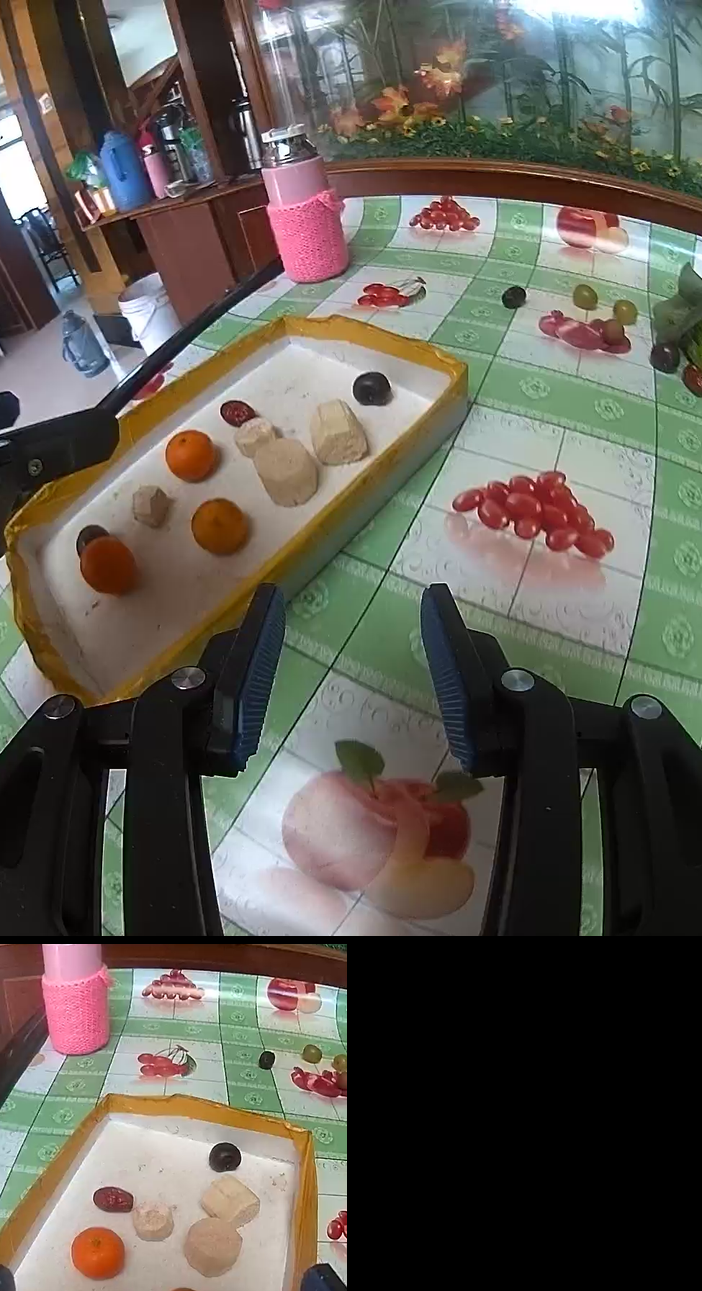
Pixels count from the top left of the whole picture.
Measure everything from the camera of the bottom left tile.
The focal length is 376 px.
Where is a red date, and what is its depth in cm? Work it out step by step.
Position in the image: (112, 1199)
Endpoints: (92, 1197), (134, 1201)
Size in pixels = sqrt((134 - 92)**2 + (1201 - 1197)**2) = 42 px
Actual size ~ 3.1 cm
Depth = focal length * actual size / size in pixels = 376 * 3.1 / 42 = 27.8 cm
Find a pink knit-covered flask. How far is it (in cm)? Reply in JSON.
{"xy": [76, 986], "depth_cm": 37.3}
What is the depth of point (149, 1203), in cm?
27.3
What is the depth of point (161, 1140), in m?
0.34
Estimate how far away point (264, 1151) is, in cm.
32.0
